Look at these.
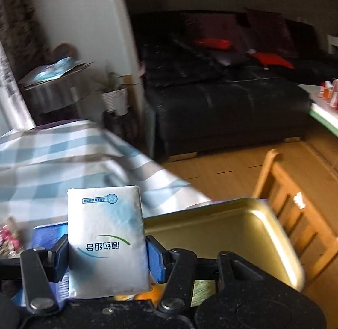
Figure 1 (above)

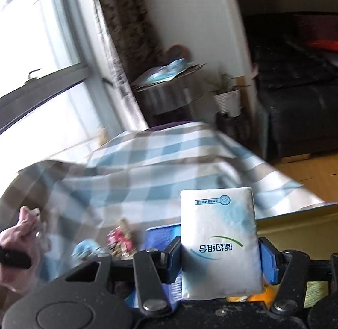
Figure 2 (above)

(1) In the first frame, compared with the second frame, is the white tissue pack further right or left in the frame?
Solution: left
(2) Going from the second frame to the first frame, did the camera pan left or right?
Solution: right
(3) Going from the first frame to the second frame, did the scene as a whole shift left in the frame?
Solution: no
